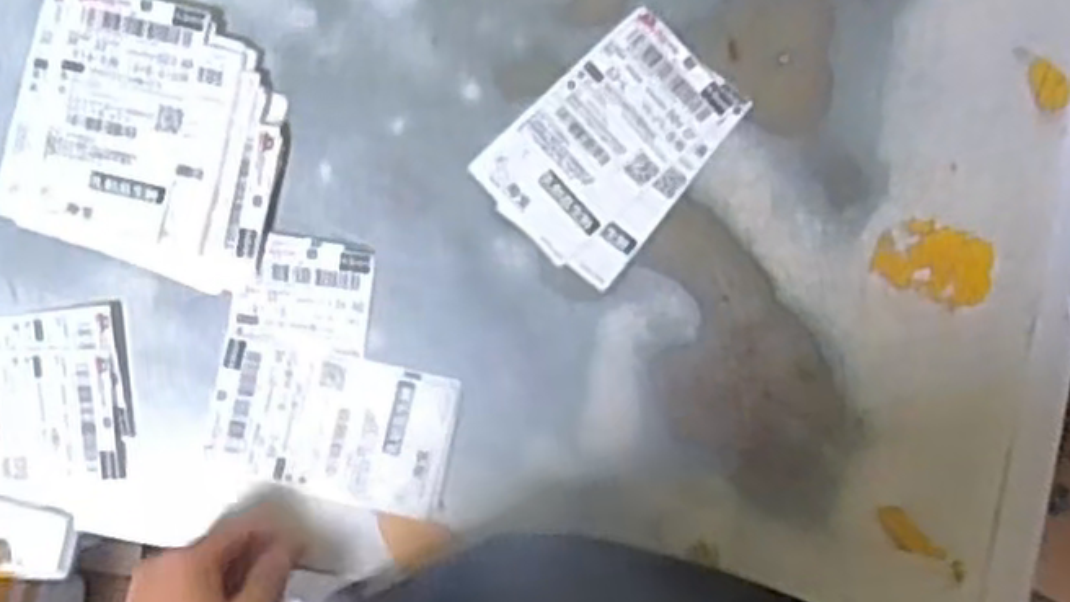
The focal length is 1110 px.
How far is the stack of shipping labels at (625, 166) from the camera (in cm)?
60.6
